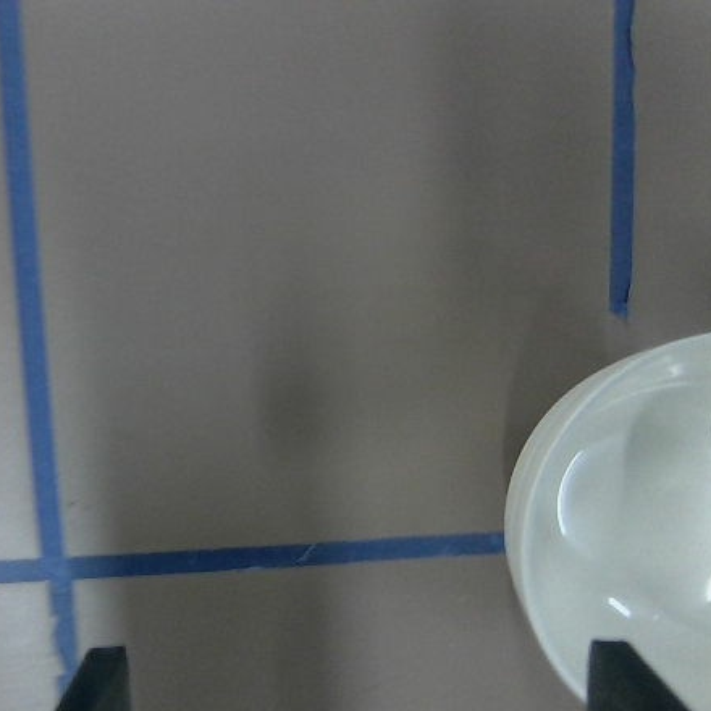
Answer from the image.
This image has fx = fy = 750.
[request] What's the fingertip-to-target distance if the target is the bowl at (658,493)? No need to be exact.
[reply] Roughly 0.22 m.
